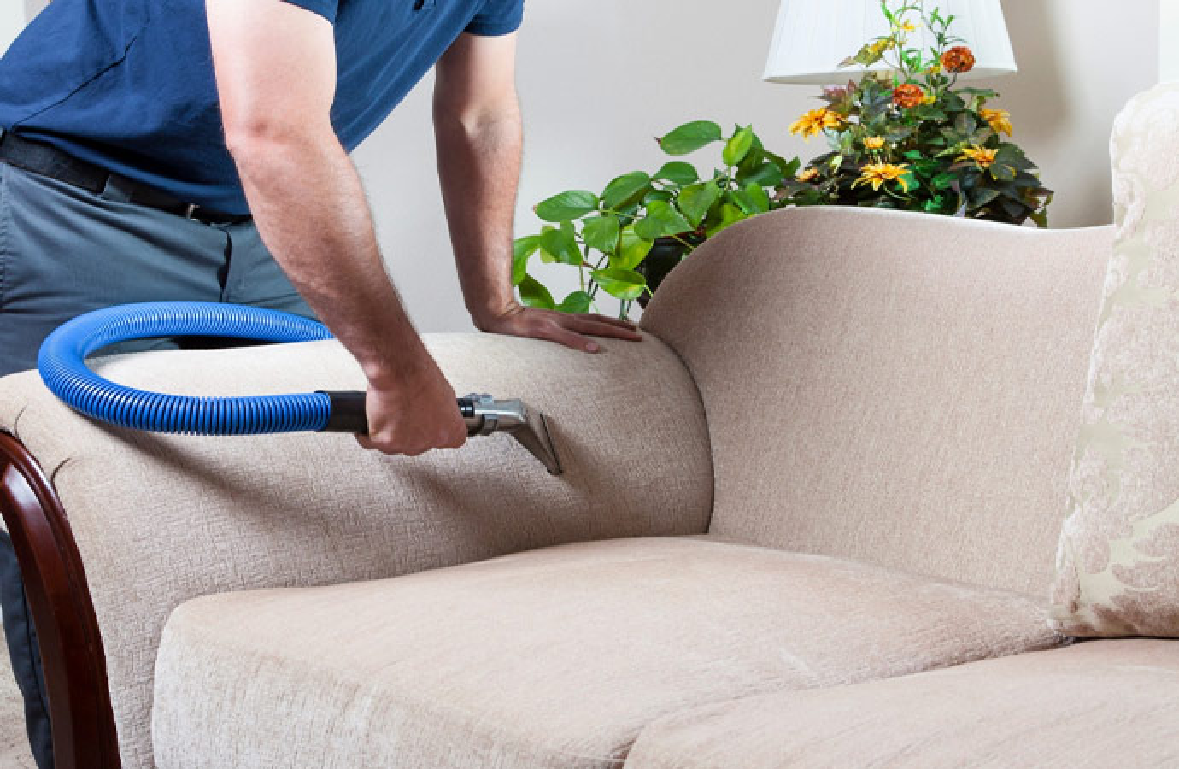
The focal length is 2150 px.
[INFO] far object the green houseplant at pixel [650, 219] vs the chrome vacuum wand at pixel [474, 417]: green houseplant
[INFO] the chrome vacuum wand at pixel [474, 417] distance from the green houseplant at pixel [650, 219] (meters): 0.87
